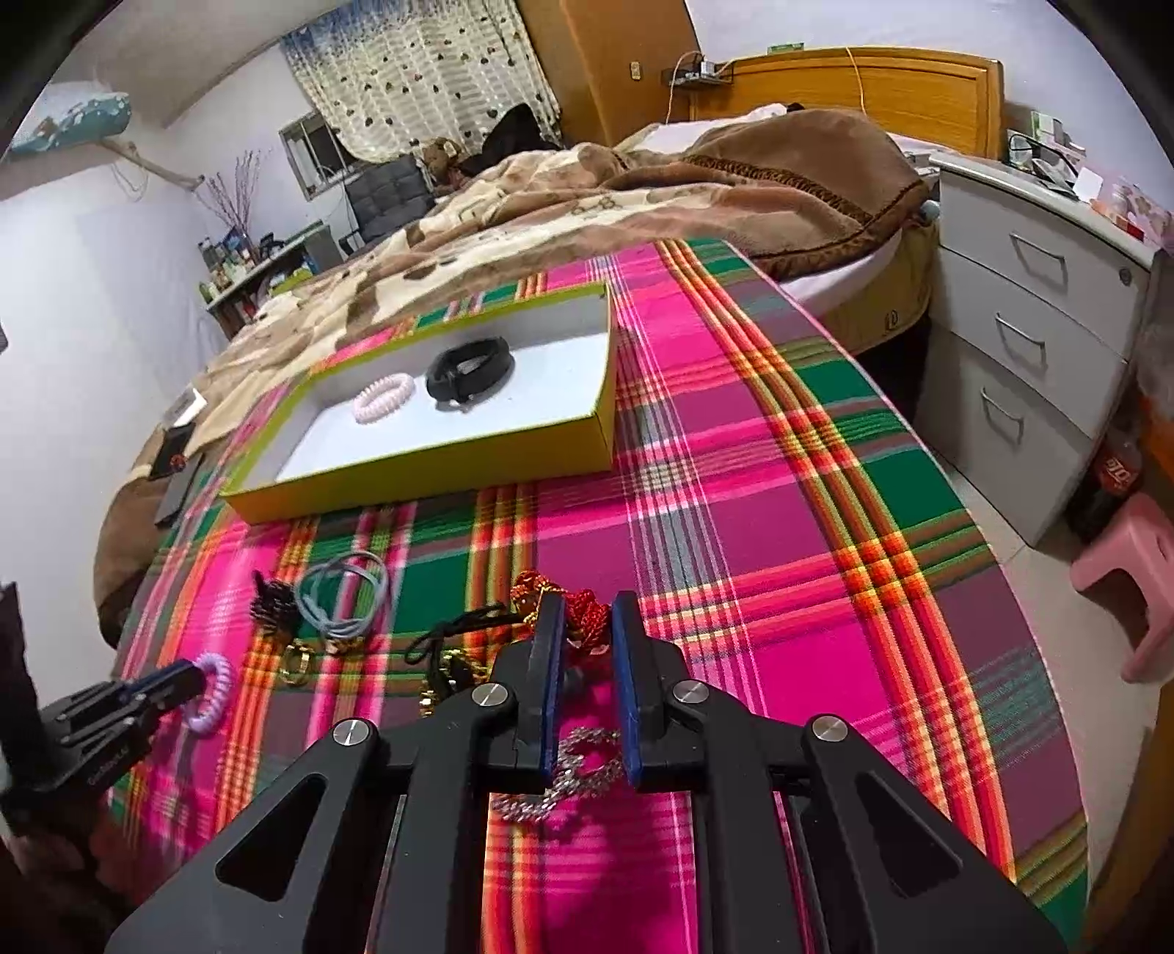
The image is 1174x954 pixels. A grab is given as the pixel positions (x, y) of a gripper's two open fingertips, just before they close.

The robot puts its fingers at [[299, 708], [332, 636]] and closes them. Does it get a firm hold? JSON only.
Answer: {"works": false, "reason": "finger_hits_object"}

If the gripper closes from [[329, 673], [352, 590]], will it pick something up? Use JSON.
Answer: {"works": true}

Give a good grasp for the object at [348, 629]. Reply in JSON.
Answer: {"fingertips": [[311, 676], [347, 578]]}

